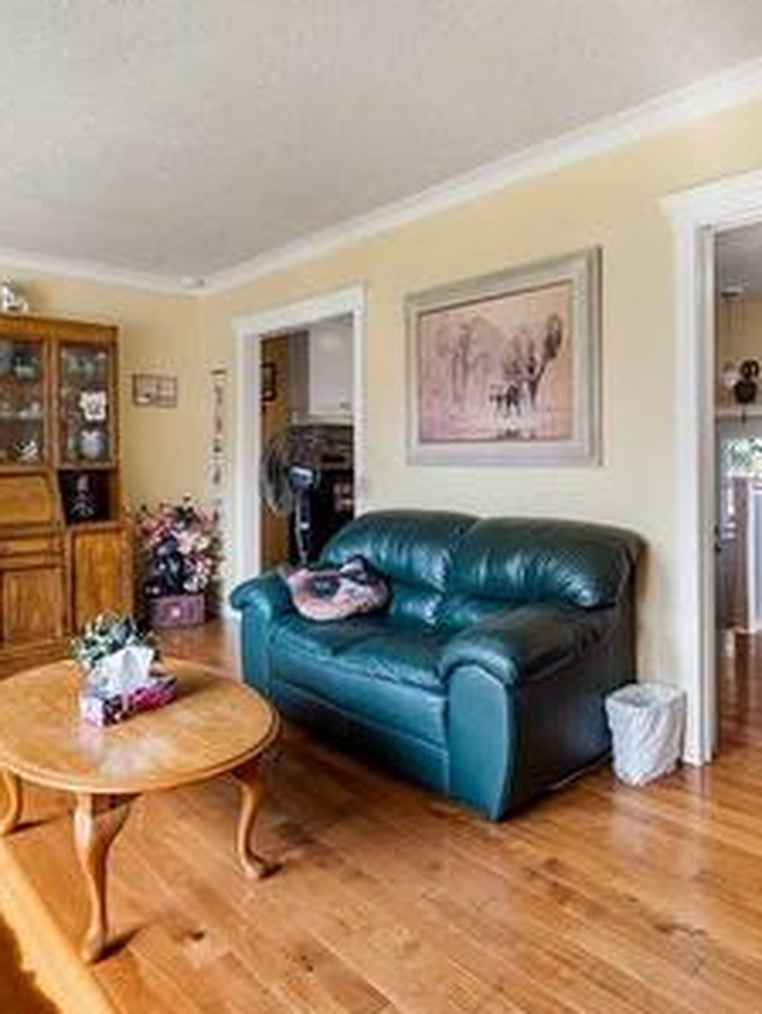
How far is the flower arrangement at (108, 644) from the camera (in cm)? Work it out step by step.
Endpoints: (72, 645), (153, 635)
Real size ≈ 23.7 cm
Apparent size = √((153 - 72)² + (645 - 635)²) = 82 px
Focal length ≈ 730 px
Depth = focal length × real size / apparent size = 730 × 23.7 / 82 = 211.0 cm
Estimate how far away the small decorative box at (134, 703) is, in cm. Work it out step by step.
Endpoints: (80, 712), (177, 688)
Real size ≈ 27.9 cm
Apparent size = √((177 - 80)² + (712 - 688)²) = 100 px
Depth = focal length × real size / apparent size = 730 × 27.9 / 100 = 203.7 cm
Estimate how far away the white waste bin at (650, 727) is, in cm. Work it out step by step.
Endpoints: (645, 681), (645, 785)
Real size ≈ 36.2 cm
Apparent size = 785 - 681 = 104 px
Depth = focal length × real size / apparent size = 730 × 36.2 / 104 = 254.1 cm
